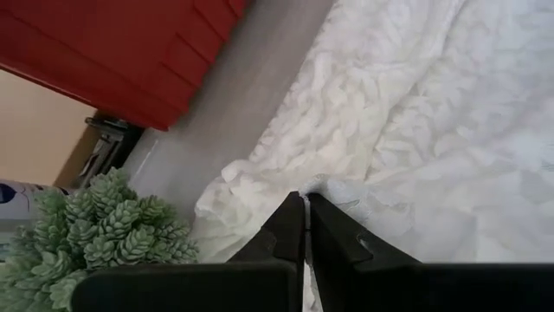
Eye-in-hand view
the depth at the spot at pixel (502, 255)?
0.178 meters

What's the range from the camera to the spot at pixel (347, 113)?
0.242 meters

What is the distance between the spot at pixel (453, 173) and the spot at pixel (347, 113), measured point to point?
0.093 meters

